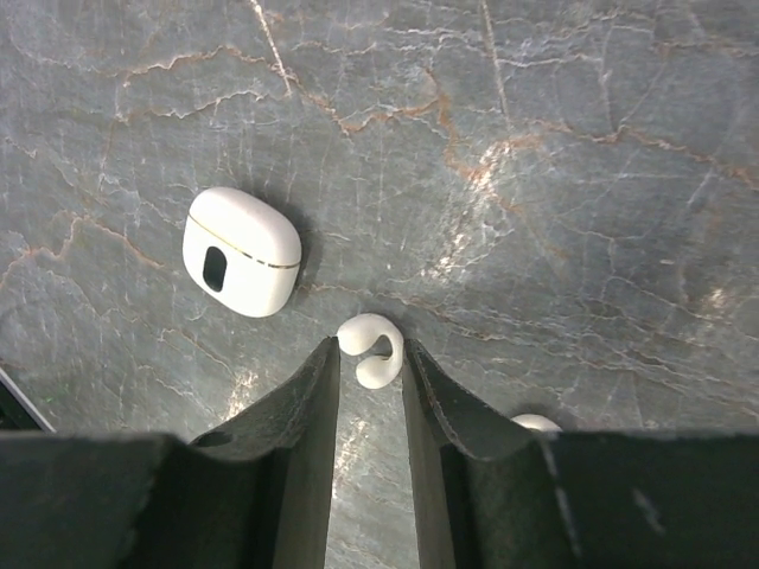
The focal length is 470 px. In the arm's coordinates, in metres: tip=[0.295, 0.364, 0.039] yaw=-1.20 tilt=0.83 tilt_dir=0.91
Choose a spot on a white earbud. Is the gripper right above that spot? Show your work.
White earbud: at (362, 331)
Spot straight below the gripper: (406, 330)
Error right in the image: about -0.013 m
Error up in the image: about 0.001 m
Image right, in the arm's axes = (cos(yaw), sin(yaw)) = (cos(-1.20), sin(-1.20)) = (0.362, -0.932)
Image up, in the arm's axes = (-sin(yaw), cos(yaw)) = (0.932, 0.362)
Move = error right * image right + error up * image up = -0.013 * (0.362, -0.932) + 0.001 * (0.932, 0.362) = (-0.004, 0.012) m
New position = tip + move = (0.295, 0.364) + (-0.004, 0.012) = (0.291, 0.376) m
Length of the move = sqrt((-0.004)^2 + 0.012^2) = 0.013 m
Lined up (within 0.02 m)? 0.013 < 0.02, so yes
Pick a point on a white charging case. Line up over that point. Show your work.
White charging case: at (241, 248)
Spot straight below the gripper: (406, 330)
Error right in the image: about -0.056 m
Error up in the image: about 0.030 m
Image right, in the arm's axes = (cos(yaw), sin(yaw)) = (cos(-1.20), sin(-1.20)) = (0.362, -0.932)
Image up, in the arm's axes = (-sin(yaw), cos(yaw)) = (0.932, 0.362)
Move = error right * image right + error up * image up = -0.056 * (0.362, -0.932) + 0.030 * (0.932, 0.362) = (0.008, 0.063) m
New position = tip + move = (0.295, 0.364) + (0.008, 0.063) = (0.303, 0.427) m
Length of the move = sqrt(0.008^2 + 0.063^2) = 0.064 m
Lined up before the move (within 0.02 m)? 0.064 >= 0.02, so no
